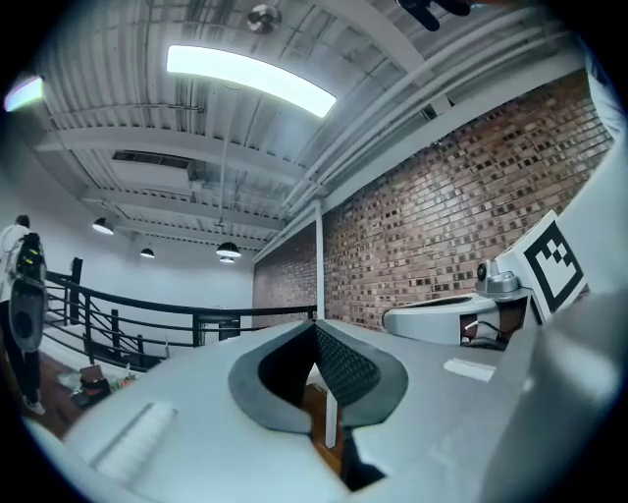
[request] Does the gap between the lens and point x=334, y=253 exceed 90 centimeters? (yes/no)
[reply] yes
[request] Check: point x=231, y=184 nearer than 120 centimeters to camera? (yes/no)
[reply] no
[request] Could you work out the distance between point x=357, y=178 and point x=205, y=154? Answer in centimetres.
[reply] roughly 194 centimeters
